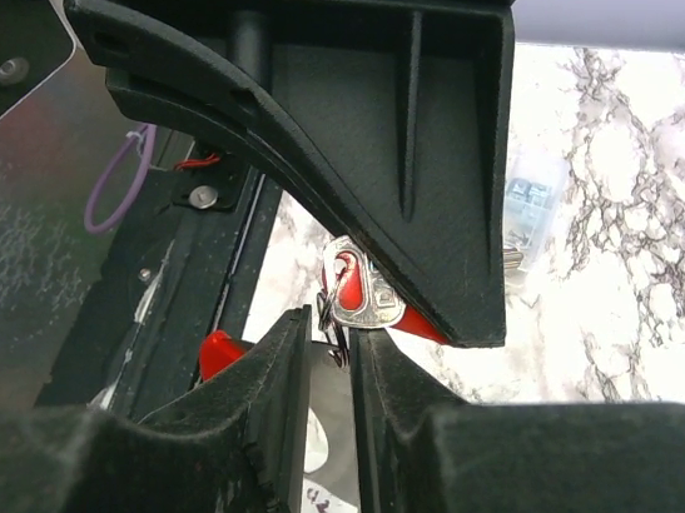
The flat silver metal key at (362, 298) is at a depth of 4.8 inches.
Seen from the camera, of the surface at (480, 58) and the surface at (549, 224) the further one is the surface at (549, 224).
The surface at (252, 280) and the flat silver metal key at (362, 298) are 14.1 inches apart.
